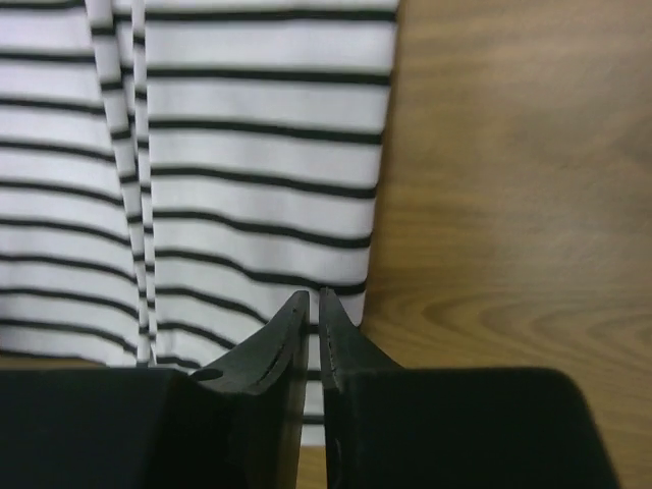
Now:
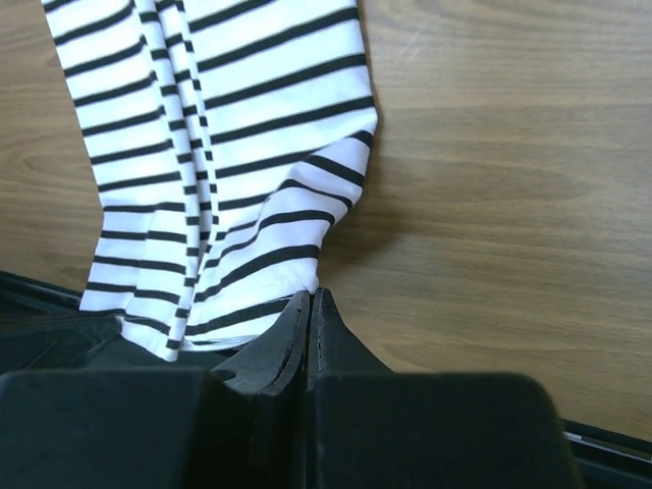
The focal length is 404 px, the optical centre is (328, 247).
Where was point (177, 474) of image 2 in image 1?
on the gripper
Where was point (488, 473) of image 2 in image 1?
on the gripper
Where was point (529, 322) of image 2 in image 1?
out of view
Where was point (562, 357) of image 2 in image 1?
out of view
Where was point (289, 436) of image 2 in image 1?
on the gripper
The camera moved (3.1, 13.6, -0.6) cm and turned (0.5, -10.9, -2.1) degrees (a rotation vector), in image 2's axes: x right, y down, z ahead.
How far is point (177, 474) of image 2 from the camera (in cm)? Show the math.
Same point in image 1: it moves with the camera, so can't triangulate
Depth by eye: about 2.9 cm
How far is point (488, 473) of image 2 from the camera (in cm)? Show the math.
Same point in image 1: it moves with the camera, so can't triangulate
Depth by eye: about 2.9 cm
